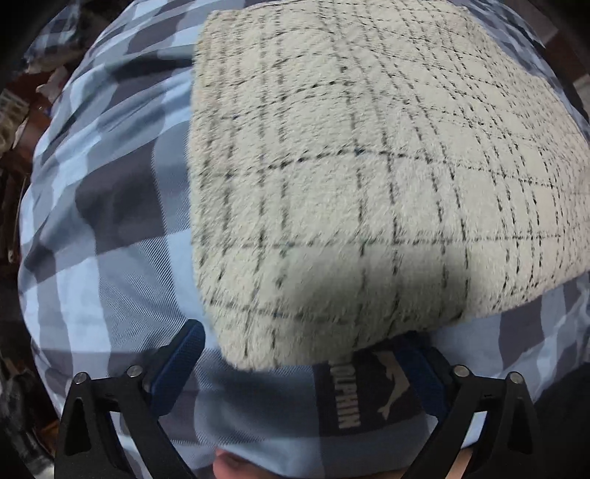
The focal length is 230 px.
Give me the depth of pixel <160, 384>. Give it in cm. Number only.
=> 6.1
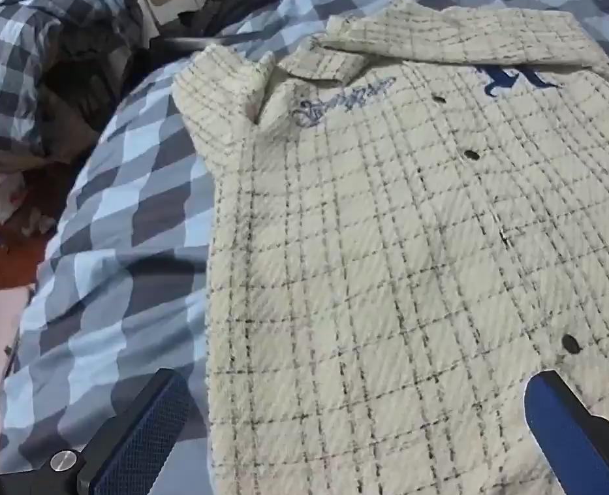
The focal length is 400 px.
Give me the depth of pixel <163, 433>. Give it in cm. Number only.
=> 9.0
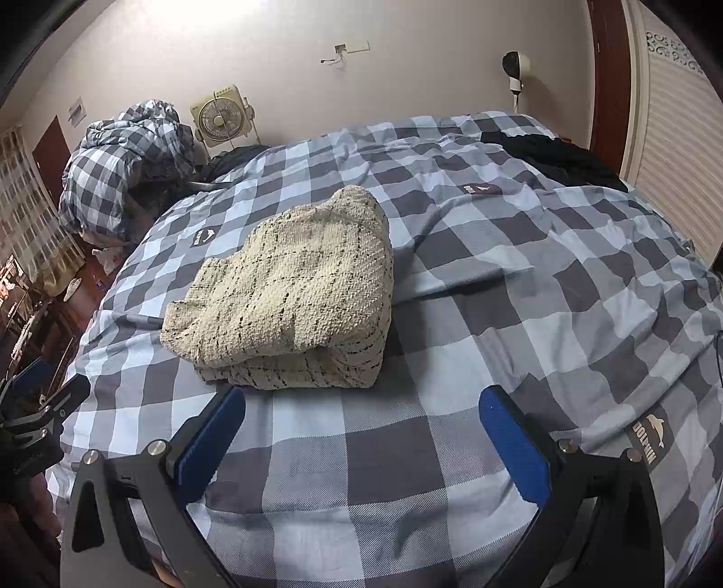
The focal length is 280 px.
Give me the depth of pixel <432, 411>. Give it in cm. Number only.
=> 24.9
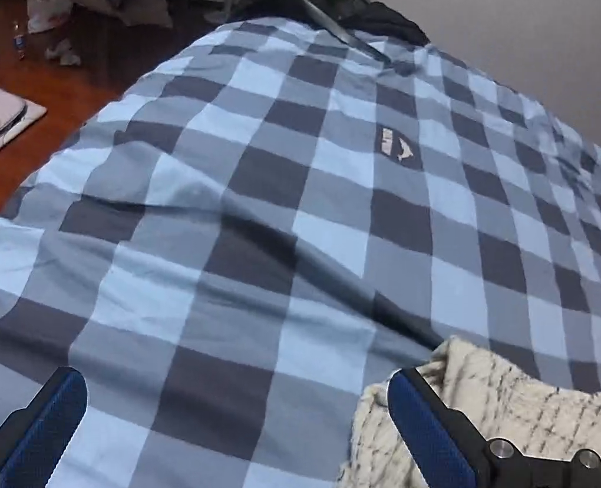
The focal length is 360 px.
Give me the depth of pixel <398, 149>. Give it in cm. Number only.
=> 50.7
